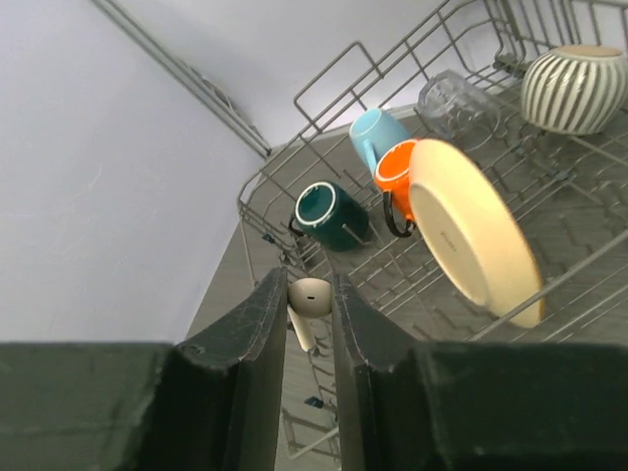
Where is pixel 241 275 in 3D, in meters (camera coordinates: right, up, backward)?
(-0.148, -0.082, -0.809)

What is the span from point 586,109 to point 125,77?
819mm

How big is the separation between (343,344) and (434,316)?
1.413 feet

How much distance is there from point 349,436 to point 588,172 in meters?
0.493

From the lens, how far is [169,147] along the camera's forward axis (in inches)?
34.90

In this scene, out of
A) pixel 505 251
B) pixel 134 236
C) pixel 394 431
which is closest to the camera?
pixel 394 431

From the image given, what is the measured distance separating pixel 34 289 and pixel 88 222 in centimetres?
15.2

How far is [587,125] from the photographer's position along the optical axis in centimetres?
40.6

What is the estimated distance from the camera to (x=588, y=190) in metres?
0.438

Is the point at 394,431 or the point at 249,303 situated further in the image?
the point at 249,303

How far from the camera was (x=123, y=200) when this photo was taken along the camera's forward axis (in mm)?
811

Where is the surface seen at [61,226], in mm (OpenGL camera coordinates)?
(-471, 17, -730)

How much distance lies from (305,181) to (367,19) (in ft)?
1.074

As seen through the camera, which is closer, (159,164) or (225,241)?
(159,164)

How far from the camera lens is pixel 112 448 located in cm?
3.0

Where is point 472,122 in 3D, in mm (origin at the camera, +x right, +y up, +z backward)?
(207, 148, -510)

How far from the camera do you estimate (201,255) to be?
94.0cm

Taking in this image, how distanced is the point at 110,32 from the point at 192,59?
16.7 centimetres

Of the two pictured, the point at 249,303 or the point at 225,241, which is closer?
the point at 249,303

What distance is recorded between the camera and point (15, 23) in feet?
2.251

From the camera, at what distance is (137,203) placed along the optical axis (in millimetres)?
832

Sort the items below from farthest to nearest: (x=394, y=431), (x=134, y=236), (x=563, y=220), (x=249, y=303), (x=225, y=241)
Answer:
(x=225, y=241), (x=134, y=236), (x=563, y=220), (x=249, y=303), (x=394, y=431)

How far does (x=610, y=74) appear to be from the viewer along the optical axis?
377 millimetres
